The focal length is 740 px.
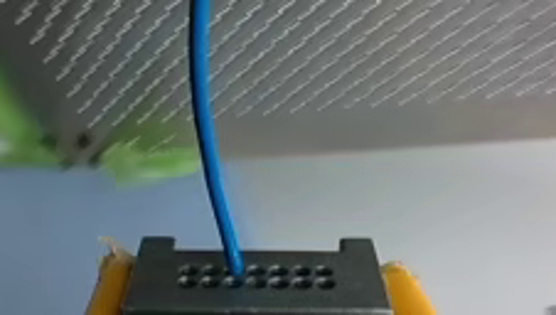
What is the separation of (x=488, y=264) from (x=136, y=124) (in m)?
0.49

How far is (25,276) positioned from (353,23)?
48.0cm

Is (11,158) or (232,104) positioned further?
(11,158)

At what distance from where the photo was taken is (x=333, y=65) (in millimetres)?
484

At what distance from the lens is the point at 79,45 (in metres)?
0.47

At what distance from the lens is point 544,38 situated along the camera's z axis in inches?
18.29

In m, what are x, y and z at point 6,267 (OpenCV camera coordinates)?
(-0.278, 0.112, 0.744)

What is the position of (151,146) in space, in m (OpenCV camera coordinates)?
(-0.097, -0.008, 0.562)

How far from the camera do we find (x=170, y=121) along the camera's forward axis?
1.759 feet

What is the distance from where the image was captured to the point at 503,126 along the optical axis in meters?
0.54

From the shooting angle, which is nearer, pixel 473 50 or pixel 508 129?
pixel 473 50

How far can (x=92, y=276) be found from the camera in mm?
762

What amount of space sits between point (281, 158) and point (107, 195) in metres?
0.17

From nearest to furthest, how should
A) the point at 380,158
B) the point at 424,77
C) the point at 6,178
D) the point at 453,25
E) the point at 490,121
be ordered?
1. the point at 453,25
2. the point at 424,77
3. the point at 490,121
4. the point at 380,158
5. the point at 6,178

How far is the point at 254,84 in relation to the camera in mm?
500

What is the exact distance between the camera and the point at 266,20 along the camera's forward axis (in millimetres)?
450

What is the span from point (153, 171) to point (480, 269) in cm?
44.5

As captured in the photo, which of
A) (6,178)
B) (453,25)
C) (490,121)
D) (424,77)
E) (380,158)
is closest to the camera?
(453,25)

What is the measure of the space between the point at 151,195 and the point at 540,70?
0.33 meters

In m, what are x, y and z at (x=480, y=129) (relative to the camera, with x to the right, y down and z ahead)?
(0.146, -0.020, 0.542)

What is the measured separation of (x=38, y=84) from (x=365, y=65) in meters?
0.23

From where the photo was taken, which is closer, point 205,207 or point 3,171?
point 3,171

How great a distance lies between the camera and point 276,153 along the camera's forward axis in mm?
569
